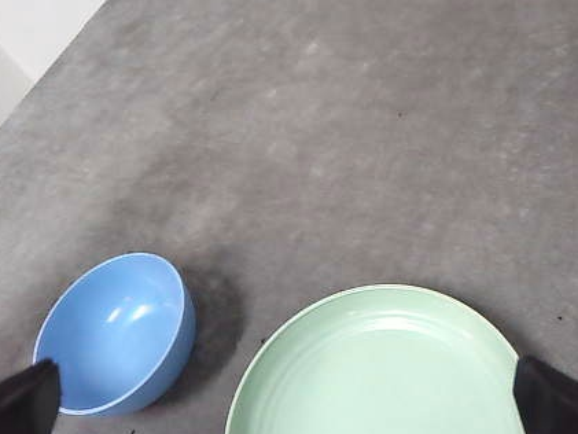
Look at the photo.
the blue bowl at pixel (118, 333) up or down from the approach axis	Down.
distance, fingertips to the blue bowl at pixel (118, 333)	432 millimeters.
